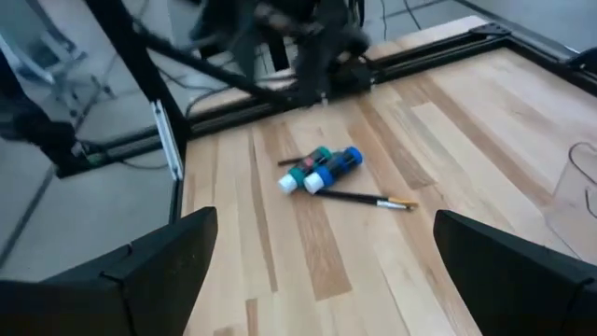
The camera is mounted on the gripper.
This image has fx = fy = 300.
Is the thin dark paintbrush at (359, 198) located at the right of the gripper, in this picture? Yes.
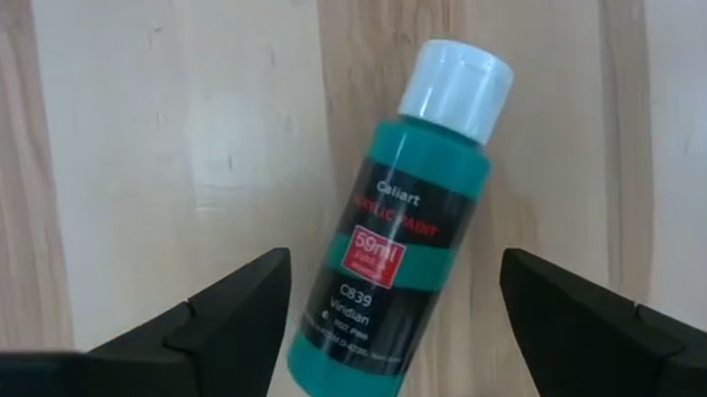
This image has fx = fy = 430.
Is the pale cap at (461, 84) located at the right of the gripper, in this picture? Yes.
